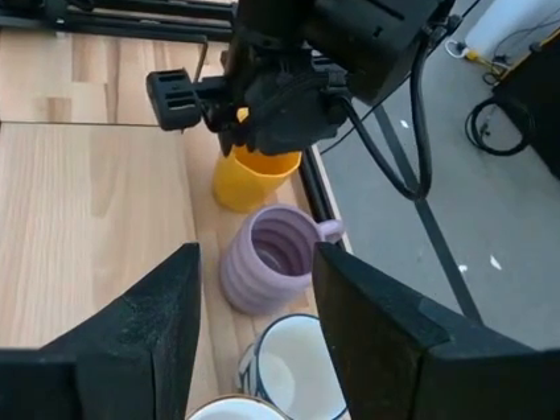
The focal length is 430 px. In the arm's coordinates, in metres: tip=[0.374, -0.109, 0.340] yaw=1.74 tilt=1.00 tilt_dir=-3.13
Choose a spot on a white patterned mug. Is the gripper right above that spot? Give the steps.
White patterned mug: at (297, 354)
Where the gripper would land: below the image
Error right in the image ≈ 0.138 m
Error up in the image ≈ 0.056 m
Image right, in the arm's axes = (cos(yaw), sin(yaw)) = (cos(1.74), sin(1.74)) = (-0.168, 0.986)
Image up, in the arm's axes = (-sin(yaw), cos(yaw)) = (-0.986, -0.168)
Move = error right * image right + error up * image up = 0.138 * (-0.168, 0.986) + 0.056 * (-0.986, -0.168) = (-0.078, 0.127) m
Target = tip + move = (0.374, -0.109) + (-0.078, 0.127) = (0.296, 0.018) m
Distance to move = sqrt((-0.078)^2 + 0.127^2) = 0.149 m
Lined up (within 0.02 m)? 0.149 >= 0.02, so no
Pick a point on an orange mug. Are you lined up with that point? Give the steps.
Orange mug: at (256, 181)
Where the gripper would land: below the image
Error right in the image ≈ 0.094 m
Error up in the image ≈ 0.224 m
Image right, in the arm's axes = (cos(yaw), sin(yaw)) = (cos(1.74), sin(1.74)) = (-0.168, 0.986)
Image up, in the arm's axes = (-sin(yaw), cos(yaw)) = (-0.986, -0.168)
Move = error right * image right + error up * image up = 0.094 * (-0.168, 0.986) + 0.224 * (-0.986, -0.168) = (-0.237, 0.055) m
Target = tip + move = (0.374, -0.109) + (-0.237, 0.055) = (0.137, -0.054) m
Distance to move = sqrt((-0.237)^2 + 0.055^2) = 0.243 m
Lined up (within 0.02 m)? 0.243 >= 0.02, so no
